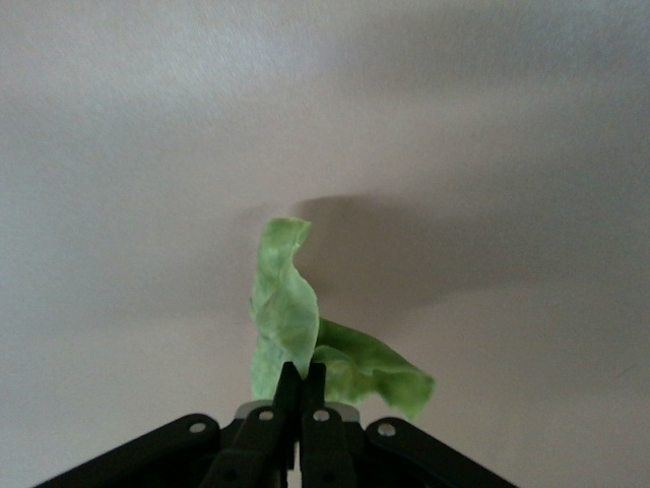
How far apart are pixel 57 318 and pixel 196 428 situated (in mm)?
217

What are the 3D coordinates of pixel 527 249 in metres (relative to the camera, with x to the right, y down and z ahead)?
(0.110, 0.001, 0.217)

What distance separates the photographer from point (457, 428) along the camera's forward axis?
281 millimetres

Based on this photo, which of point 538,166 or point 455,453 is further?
point 538,166

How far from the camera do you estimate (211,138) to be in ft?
0.671

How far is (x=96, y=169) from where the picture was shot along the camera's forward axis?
0.217m

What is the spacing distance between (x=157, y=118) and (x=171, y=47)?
35mm

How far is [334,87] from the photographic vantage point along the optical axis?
18.9 centimetres

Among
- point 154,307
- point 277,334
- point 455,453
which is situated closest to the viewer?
point 455,453

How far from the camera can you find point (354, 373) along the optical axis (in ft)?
0.525

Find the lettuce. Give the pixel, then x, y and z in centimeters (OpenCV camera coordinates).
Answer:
(296, 325), at (-1.3, 3.1, 15.9)

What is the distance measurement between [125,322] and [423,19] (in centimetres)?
25.1

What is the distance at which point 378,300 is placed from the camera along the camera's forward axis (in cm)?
23.8

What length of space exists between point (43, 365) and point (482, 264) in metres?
0.315

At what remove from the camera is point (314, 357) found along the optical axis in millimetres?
155

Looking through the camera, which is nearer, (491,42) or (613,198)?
(491,42)

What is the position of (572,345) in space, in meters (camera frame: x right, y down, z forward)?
(0.151, 0.060, 0.242)

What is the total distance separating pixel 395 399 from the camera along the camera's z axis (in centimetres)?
16.7
